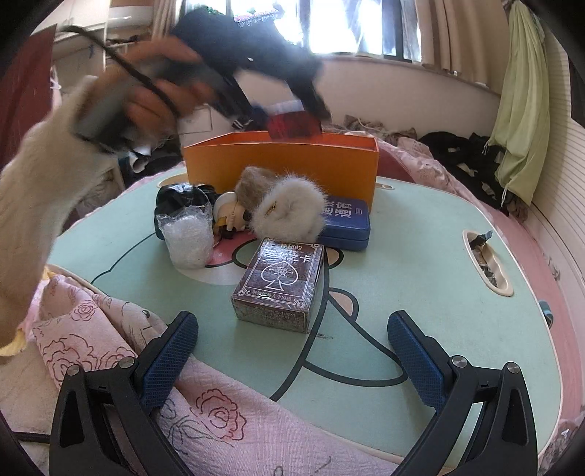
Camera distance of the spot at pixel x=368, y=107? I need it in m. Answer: 1.150 meters
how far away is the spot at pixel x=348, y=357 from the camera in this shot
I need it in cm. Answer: 10.1 centimeters
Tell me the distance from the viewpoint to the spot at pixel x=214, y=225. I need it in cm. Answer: 18.9 centimeters
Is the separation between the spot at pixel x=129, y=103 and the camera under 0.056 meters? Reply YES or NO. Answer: NO
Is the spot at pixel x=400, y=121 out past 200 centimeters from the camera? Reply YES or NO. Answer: NO
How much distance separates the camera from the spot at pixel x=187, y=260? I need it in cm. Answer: 15.2 centimeters
